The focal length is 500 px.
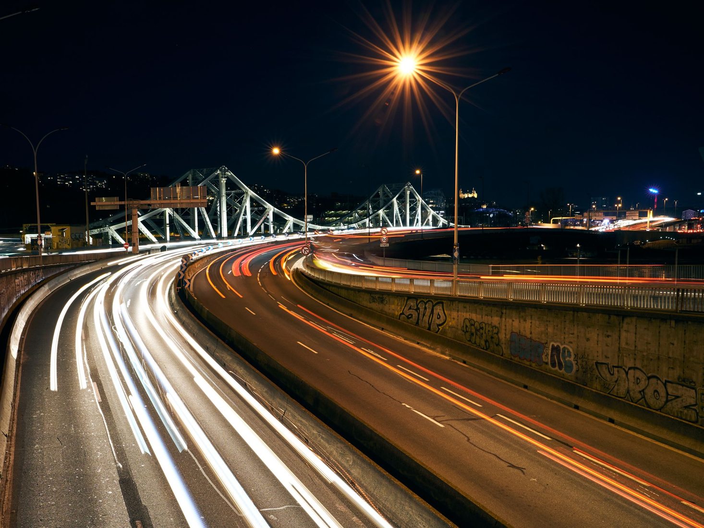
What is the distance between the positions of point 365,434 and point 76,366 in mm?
12234

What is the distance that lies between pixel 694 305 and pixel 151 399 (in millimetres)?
15283

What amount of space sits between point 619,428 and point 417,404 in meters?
5.43

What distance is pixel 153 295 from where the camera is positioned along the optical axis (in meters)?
33.1

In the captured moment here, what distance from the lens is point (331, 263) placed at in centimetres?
4328

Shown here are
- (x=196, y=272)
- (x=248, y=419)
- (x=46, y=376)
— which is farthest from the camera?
(x=196, y=272)

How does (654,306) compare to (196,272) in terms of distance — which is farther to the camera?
(196,272)

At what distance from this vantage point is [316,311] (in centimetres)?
2833

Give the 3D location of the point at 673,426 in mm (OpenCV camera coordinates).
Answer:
(8033, 4068, 12531)

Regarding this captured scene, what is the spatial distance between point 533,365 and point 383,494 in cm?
1091

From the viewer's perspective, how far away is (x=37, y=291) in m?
29.4

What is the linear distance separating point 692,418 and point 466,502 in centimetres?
884

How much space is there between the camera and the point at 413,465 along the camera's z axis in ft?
28.2

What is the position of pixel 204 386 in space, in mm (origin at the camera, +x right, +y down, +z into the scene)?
(-4547, 3775, 15469)

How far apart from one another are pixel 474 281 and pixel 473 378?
517 cm

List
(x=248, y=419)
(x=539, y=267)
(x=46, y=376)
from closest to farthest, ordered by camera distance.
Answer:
1. (x=248, y=419)
2. (x=46, y=376)
3. (x=539, y=267)

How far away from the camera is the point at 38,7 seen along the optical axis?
46.2 feet

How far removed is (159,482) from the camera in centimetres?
985

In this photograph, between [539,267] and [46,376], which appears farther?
[539,267]

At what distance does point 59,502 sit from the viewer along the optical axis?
30.0 feet

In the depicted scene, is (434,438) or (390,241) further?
(390,241)

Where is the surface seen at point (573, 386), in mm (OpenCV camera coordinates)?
(6687, 3688, 15109)

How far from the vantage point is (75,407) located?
1373cm
